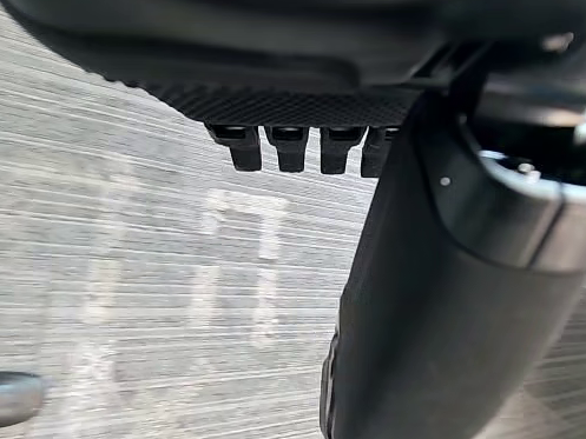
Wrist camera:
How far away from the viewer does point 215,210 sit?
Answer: About 25 in.
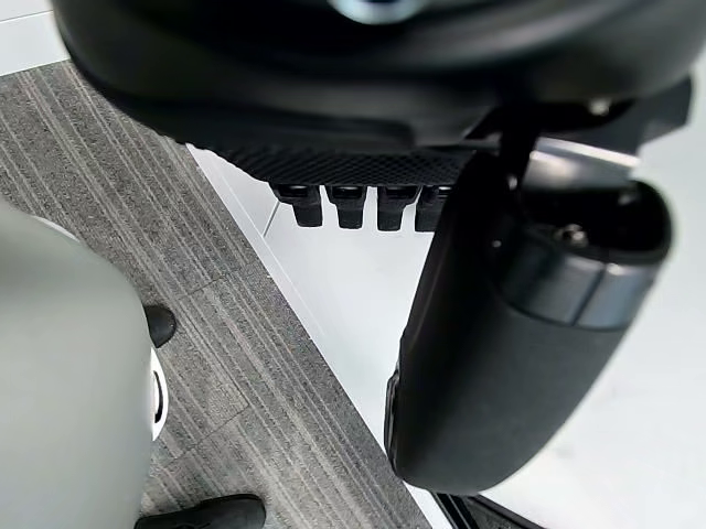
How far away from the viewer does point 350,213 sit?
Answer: About 6 in.
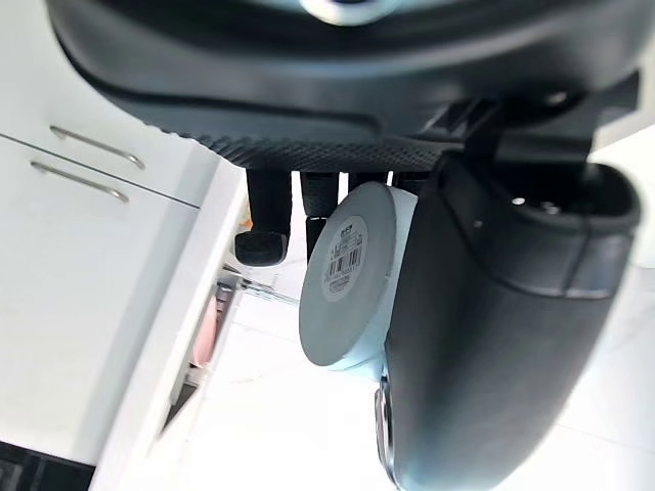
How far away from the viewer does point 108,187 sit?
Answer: About 18 in.
